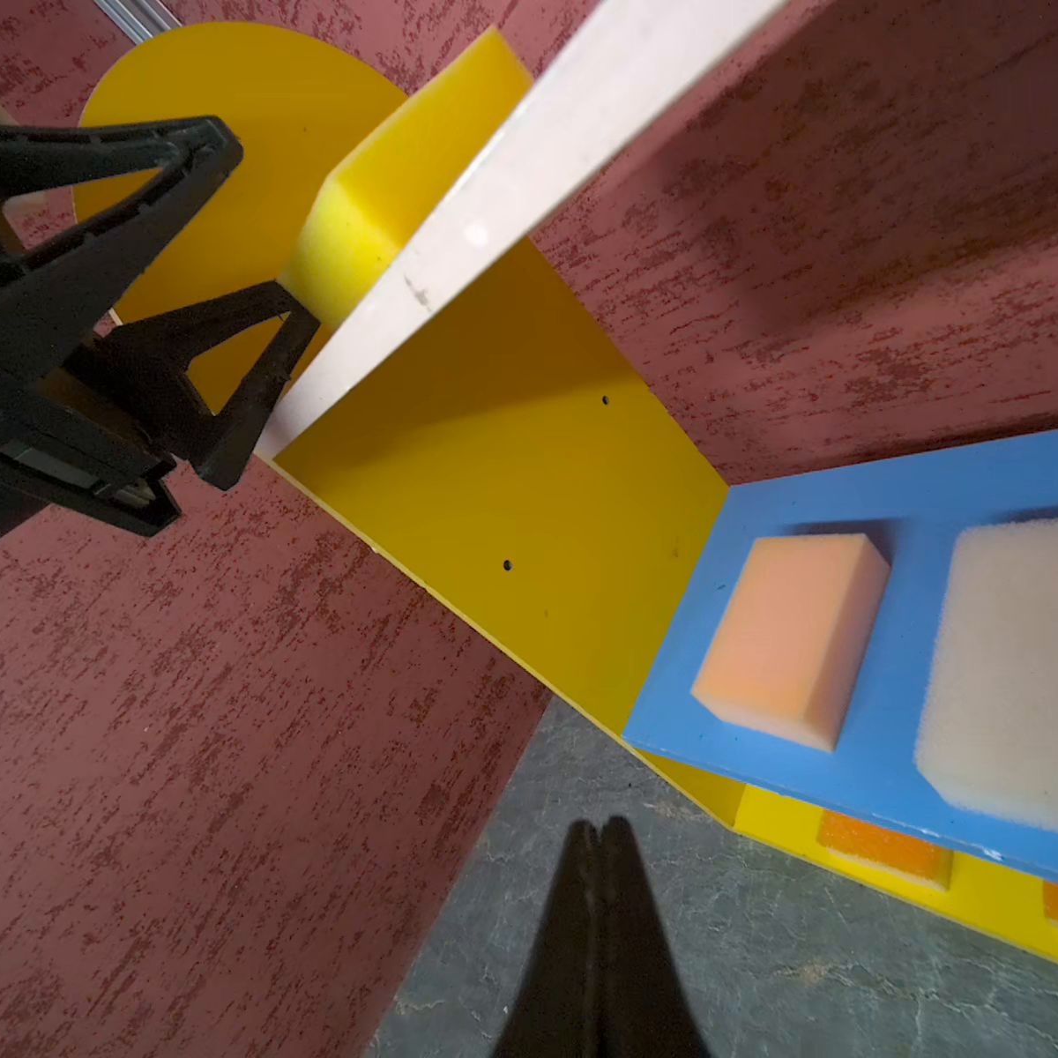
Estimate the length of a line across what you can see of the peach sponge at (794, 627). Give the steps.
Actual size ≈ 7.4 cm
Edges: (727, 606), (865, 650)
Apparent size = sqrt((865 - 727)^2 + (650 - 606)^2) = 145 px
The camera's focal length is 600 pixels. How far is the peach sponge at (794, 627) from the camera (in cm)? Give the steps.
Distance = focal length * actual size / apparent size = 600 * 7.4 / 145 = 30.6 cm
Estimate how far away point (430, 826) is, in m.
0.687
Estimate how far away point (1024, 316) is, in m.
0.385
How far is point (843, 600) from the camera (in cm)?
29.2
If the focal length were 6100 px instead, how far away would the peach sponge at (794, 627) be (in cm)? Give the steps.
Distance = focal length * actual size / apparent size = 6100 * 7.4 / 145 = 311.3 cm
